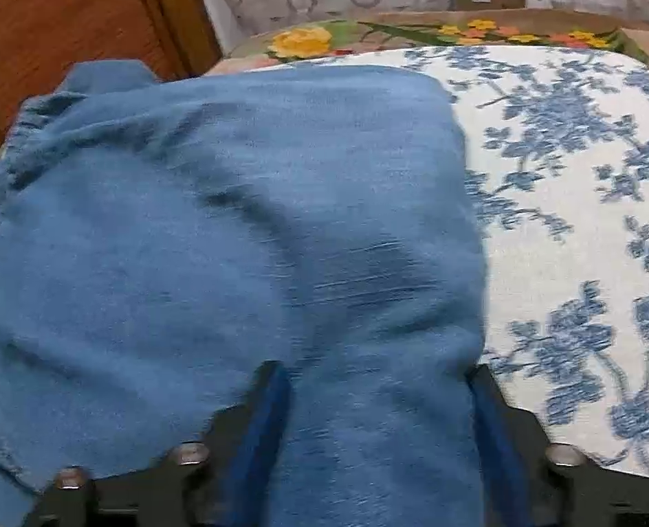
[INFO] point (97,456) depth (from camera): 118 millimeters
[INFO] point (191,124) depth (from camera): 200 millimeters
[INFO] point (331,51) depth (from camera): 1140 millimeters
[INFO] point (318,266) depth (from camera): 144 millimeters
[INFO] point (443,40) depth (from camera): 1037 millimeters
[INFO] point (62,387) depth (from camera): 136 millimeters
